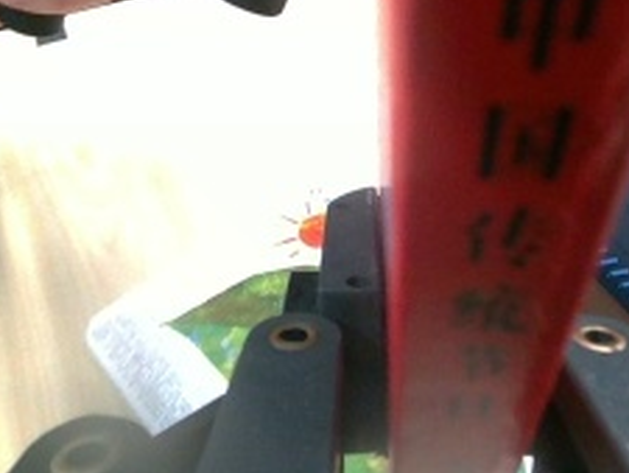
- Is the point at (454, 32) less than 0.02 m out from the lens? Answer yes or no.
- No
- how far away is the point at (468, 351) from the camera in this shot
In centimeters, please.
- 5.2 cm
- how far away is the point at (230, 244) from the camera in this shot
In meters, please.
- 0.281 m
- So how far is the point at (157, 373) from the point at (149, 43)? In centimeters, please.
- 25.4 cm
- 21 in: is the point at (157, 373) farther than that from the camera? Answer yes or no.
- No
